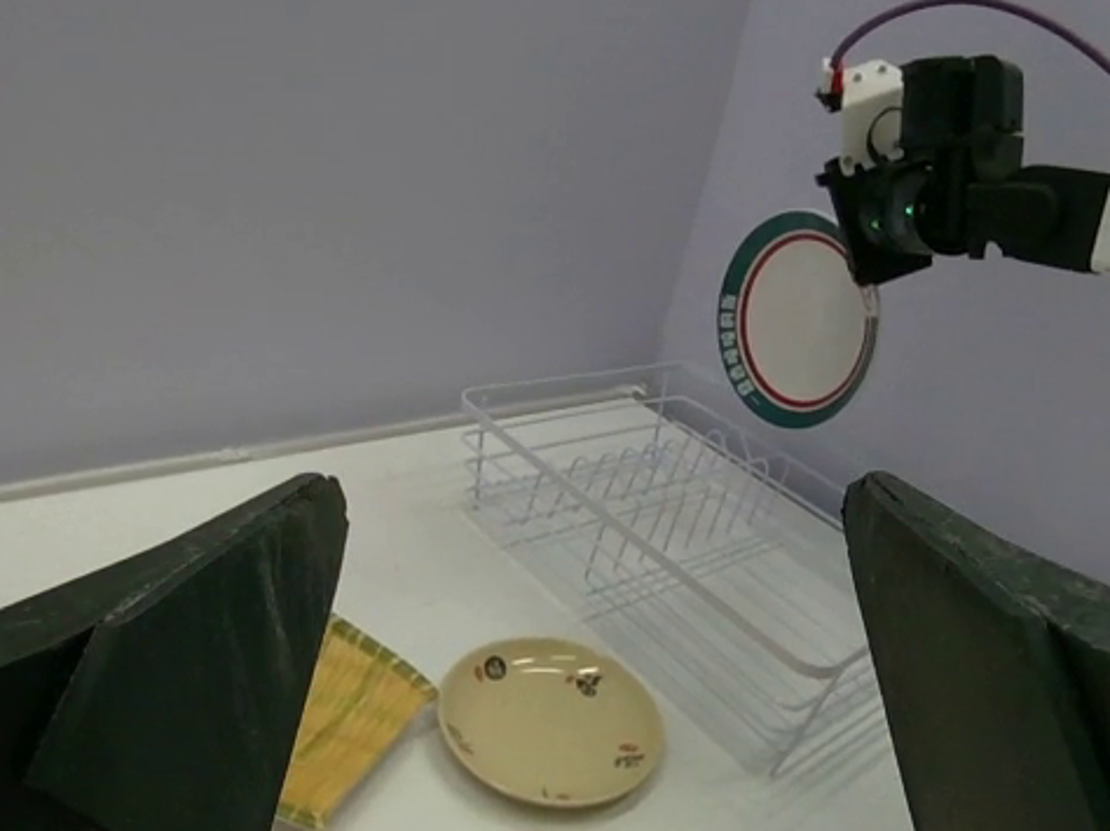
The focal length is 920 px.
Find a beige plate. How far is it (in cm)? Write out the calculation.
Location: (546, 717)
Edge pixels: (441, 723), (661, 723)
Size in the image = 661 - 441 = 220 px
Real size ≈ 14.9 cm
Distance from the camera = focal length × real size / size in the image = 920 × 14.9 / 220 = 62.3 cm
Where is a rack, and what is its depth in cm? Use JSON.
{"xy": [687, 537], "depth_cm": 88.4}
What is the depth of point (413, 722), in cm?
58.9
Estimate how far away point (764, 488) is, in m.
1.020
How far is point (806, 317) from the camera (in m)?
0.758
